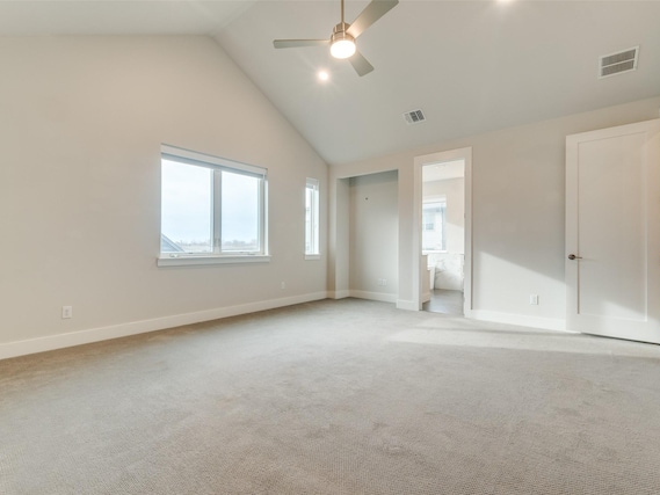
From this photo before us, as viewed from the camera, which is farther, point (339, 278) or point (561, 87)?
point (339, 278)

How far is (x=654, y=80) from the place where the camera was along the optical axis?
3.56 meters

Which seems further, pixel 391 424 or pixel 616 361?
pixel 616 361

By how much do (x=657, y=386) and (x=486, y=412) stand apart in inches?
59.6

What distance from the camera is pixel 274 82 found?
4.96 metres

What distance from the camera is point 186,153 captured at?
4173mm

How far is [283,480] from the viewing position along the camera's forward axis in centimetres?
140

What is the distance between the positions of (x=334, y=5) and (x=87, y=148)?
3.08 metres

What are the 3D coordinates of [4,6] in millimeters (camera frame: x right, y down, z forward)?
(-2559, -1892, 2430)

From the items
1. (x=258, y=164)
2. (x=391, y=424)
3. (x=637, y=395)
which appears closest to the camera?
(x=391, y=424)

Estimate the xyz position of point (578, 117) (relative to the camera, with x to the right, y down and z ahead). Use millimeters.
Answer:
(3024, -1591, 4125)

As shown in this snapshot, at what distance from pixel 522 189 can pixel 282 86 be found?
3753 mm

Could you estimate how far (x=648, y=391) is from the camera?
2432 millimetres

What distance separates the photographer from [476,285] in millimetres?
4832

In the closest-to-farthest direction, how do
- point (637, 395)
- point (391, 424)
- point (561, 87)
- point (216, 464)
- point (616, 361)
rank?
point (216, 464)
point (391, 424)
point (637, 395)
point (616, 361)
point (561, 87)

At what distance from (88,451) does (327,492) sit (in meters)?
1.20

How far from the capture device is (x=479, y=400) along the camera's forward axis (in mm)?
2216

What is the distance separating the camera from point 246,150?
493 cm

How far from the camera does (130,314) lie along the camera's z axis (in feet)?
11.9

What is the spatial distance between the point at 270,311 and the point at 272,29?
3917 millimetres

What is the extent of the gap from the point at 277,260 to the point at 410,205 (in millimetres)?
2391

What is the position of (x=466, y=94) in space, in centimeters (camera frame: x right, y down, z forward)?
(174, -196, 425)

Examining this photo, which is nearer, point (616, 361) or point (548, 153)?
point (616, 361)
